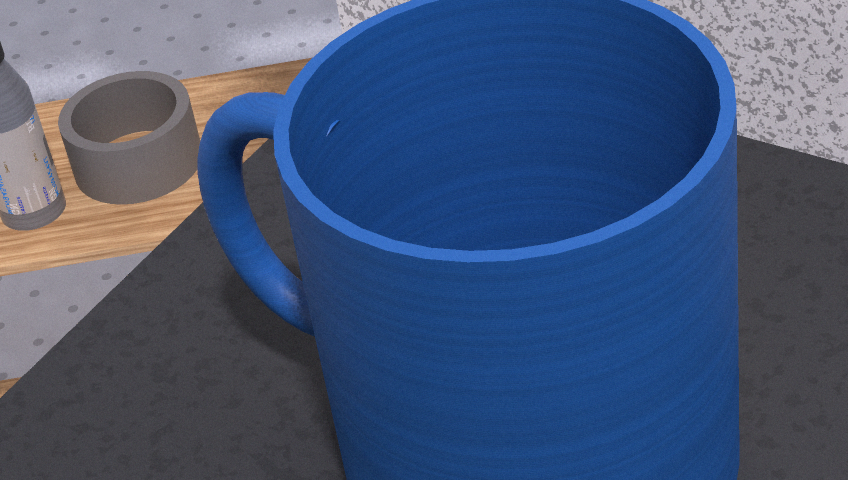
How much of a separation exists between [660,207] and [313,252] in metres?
0.066

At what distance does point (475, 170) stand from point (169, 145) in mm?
866

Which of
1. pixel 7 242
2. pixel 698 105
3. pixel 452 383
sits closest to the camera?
pixel 452 383

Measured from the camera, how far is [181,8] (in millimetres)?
1987

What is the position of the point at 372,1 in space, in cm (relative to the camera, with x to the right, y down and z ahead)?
(-1.5, -7.1, 53.5)

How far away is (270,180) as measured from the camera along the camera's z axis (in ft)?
1.632

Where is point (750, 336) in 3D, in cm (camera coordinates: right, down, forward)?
(7.8, 2.3, 42.9)

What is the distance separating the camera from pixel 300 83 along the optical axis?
1.175ft

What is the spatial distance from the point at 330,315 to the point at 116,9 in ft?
5.611

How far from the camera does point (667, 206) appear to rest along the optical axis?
31.6cm

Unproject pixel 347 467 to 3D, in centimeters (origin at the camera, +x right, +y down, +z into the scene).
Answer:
(-1.7, 4.9, 38.7)

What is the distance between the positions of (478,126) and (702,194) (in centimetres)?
8.6

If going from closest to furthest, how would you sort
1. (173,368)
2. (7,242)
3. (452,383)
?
(452,383), (173,368), (7,242)

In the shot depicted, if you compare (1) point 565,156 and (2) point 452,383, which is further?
(1) point 565,156

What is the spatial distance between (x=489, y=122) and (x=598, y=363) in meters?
0.086

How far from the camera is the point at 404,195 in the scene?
0.401 metres

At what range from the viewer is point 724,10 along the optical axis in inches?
18.26

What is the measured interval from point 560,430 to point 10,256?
3.120 feet

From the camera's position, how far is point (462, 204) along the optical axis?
1.348 feet

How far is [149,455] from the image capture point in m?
0.423

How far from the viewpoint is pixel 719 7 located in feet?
1.522

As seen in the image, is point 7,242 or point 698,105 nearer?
point 698,105
